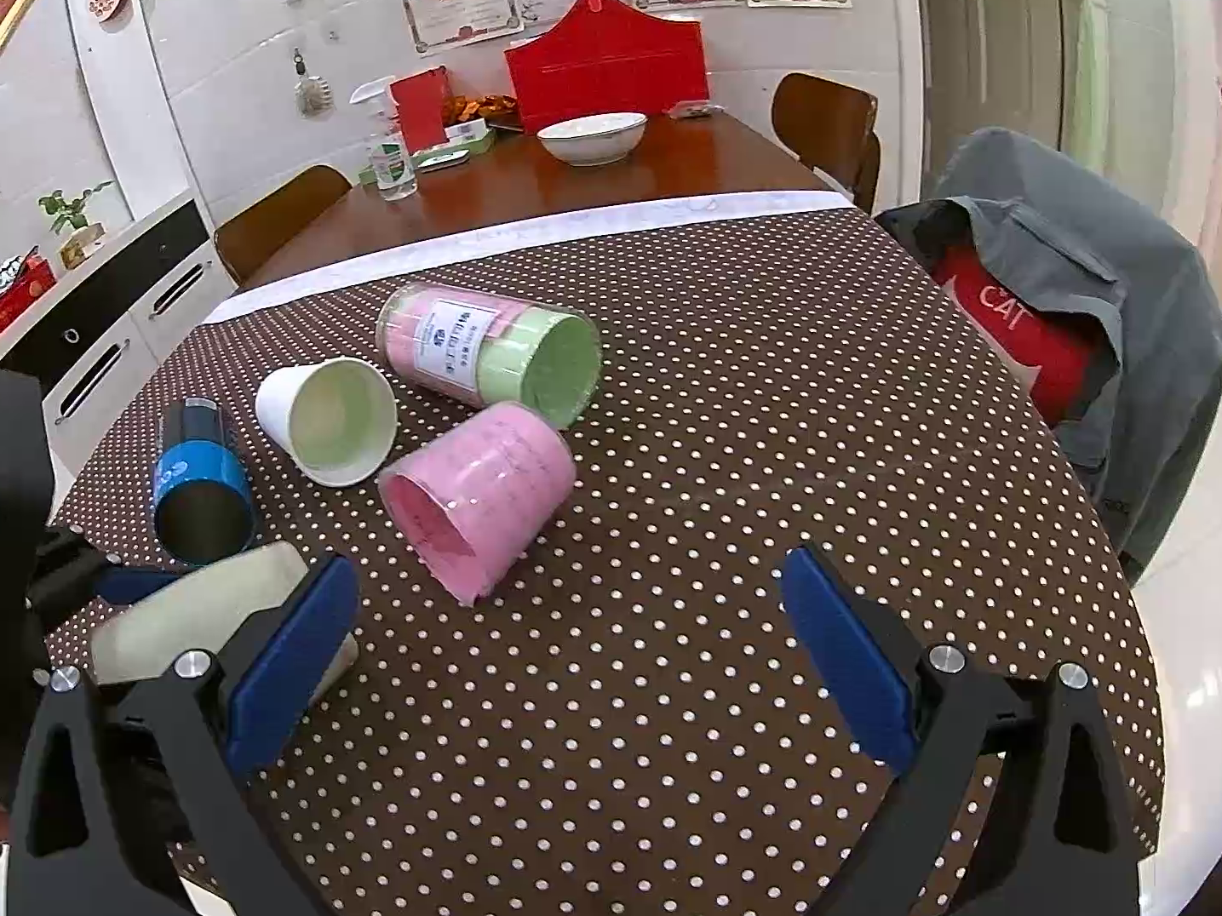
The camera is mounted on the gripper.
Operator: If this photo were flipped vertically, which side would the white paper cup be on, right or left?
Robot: left
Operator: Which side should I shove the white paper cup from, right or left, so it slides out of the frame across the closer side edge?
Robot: right
